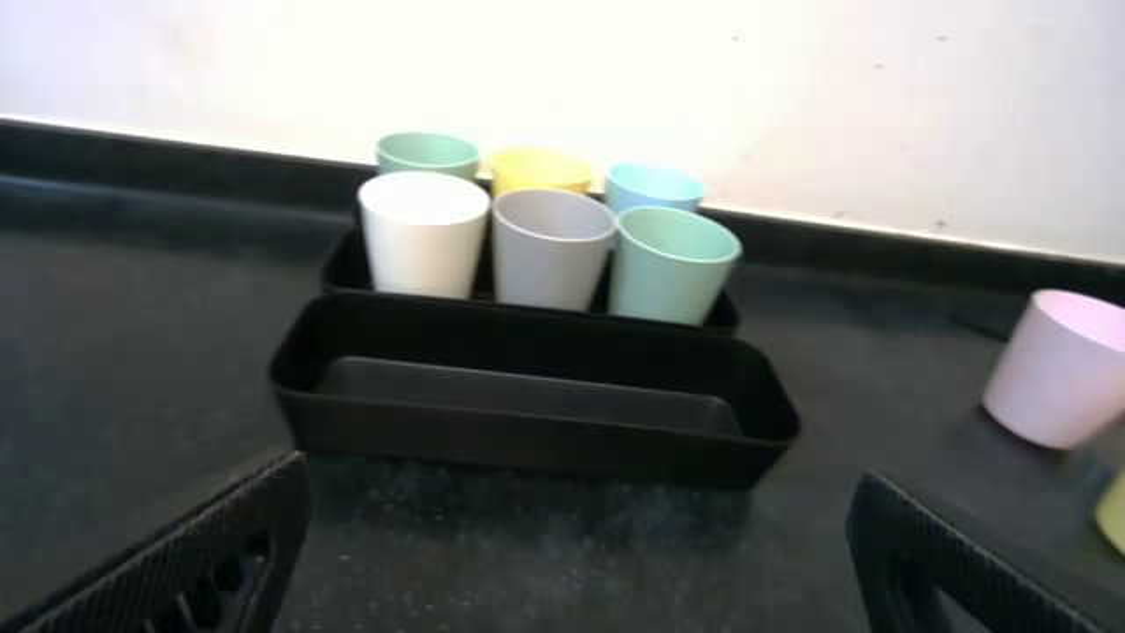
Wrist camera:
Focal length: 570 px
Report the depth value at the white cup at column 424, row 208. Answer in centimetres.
It's roughly 38.1 centimetres from the lens.

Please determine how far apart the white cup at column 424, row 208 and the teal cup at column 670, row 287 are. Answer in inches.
Best guess: 6.7 inches.

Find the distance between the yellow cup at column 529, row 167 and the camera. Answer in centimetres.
Looks like 46.9 centimetres.

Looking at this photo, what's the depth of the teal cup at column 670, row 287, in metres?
Looks like 0.363 metres.

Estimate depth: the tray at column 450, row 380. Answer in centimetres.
It's roughly 34.7 centimetres from the lens.

